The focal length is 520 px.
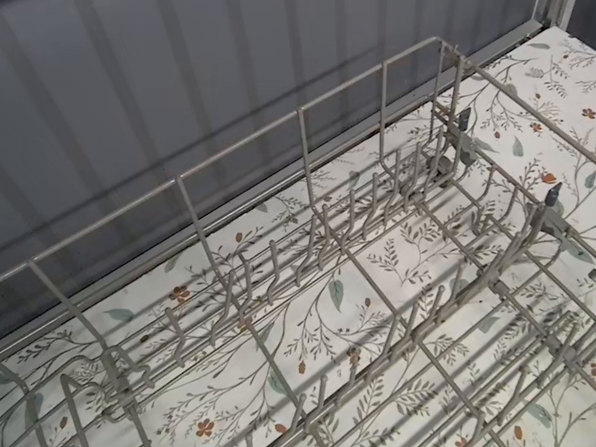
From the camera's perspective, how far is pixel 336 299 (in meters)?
0.509

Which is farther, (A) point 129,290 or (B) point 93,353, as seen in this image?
(A) point 129,290

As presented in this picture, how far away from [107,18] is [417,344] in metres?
0.349

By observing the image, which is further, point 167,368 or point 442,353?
point 167,368

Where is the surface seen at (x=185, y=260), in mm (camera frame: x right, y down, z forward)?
(-113, 34, 554)

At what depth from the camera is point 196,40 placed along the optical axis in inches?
17.93

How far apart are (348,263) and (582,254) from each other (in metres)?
0.236

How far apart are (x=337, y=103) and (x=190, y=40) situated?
0.706 ft

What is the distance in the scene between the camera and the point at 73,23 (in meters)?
0.391

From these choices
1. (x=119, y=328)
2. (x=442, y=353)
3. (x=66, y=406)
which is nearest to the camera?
(x=442, y=353)

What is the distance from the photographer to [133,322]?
20.57 inches

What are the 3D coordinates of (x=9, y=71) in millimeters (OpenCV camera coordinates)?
(-207, -105, 389)

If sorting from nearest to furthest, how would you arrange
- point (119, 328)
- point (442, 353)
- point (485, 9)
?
point (442, 353) → point (119, 328) → point (485, 9)

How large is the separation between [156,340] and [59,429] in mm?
99

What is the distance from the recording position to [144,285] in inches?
21.36

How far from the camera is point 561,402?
43.4 cm

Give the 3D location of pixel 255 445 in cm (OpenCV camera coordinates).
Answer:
(-3.2, 16.9, 44.7)

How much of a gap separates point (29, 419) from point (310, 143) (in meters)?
0.382

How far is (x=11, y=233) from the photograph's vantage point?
482 mm

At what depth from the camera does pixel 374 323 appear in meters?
0.492

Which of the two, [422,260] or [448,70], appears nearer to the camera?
[422,260]

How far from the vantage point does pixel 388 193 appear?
56.8cm
